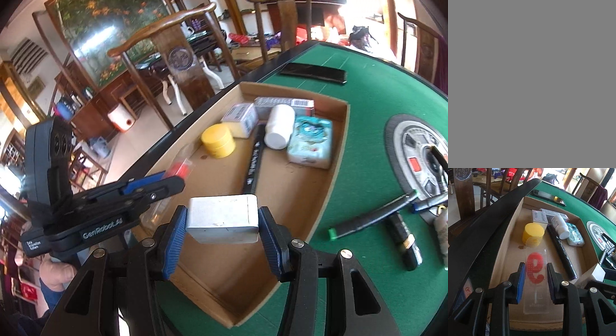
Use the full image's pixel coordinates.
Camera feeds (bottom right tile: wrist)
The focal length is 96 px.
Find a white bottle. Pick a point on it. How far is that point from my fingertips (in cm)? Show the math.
Where the fingertips would meet: at (535, 265), depth: about 13.1 cm
White bottle: at (560, 226), depth: about 21.8 cm
Forward = object depth - fingertip depth = 21.8 - 13.1 = 8.7 cm
Right of the fingertips: about 5.7 cm
Down from the fingertips: about -6.6 cm
Distance = sqrt(forward^2 + right^2 + down^2) = sqrt(8.7^2 + 5.7^2 + (-6.6)^2) = 12.3 cm
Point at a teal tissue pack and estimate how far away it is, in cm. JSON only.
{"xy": [575, 236], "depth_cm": 23.1}
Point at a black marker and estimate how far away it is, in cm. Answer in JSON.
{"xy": [561, 251], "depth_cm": 19.0}
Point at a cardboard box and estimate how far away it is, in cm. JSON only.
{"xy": [589, 243], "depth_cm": 22.5}
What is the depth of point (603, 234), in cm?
36.7
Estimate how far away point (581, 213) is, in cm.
43.3
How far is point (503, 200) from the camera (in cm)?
26.9
